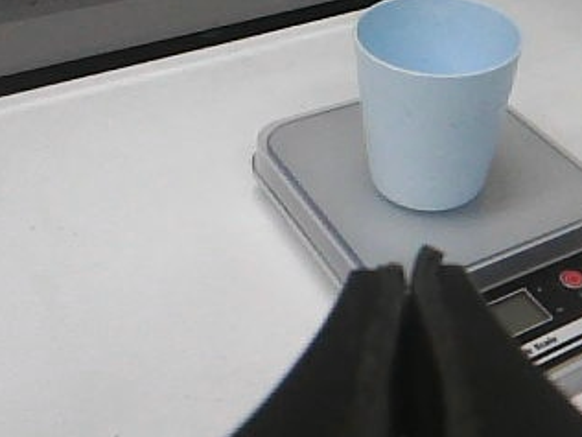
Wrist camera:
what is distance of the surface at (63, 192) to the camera about 51.0 cm
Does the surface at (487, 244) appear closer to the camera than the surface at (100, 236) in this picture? yes
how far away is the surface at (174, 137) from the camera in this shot about 54.6 cm
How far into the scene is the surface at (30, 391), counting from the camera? about 40.5 cm
